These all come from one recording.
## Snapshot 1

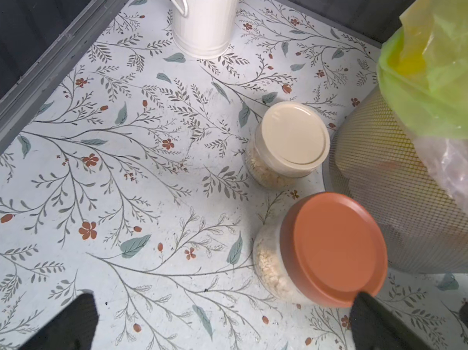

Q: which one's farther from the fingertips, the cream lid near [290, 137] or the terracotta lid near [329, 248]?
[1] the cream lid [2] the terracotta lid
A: [1] the cream lid
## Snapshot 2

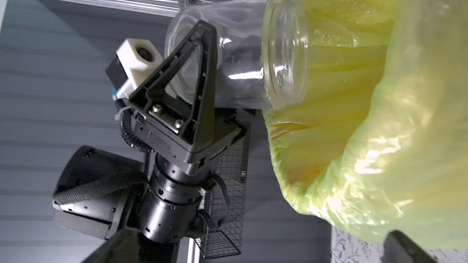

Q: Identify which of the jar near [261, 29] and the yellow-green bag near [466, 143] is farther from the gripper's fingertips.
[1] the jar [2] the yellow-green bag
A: [1] the jar
